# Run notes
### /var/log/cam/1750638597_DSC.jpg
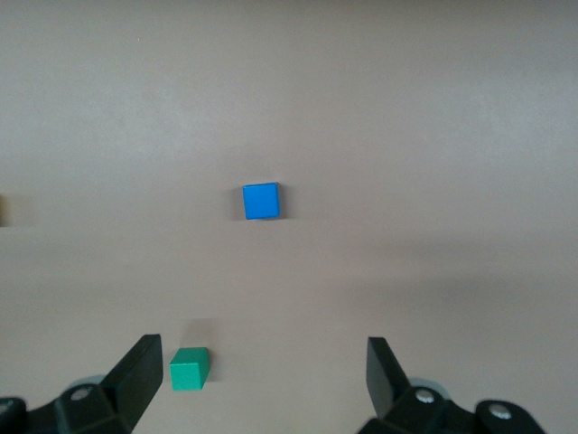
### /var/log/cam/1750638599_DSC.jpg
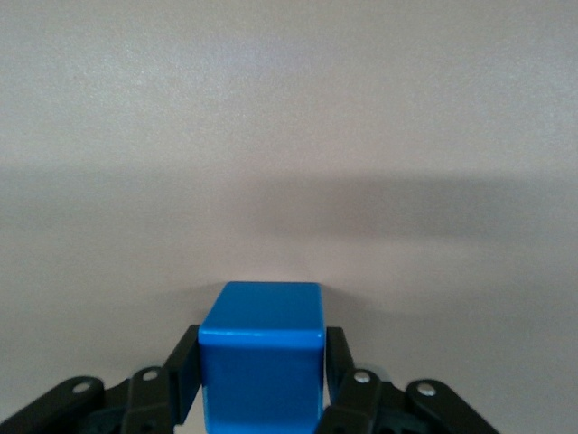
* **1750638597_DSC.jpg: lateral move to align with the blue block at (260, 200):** 3.1 centimeters to the left
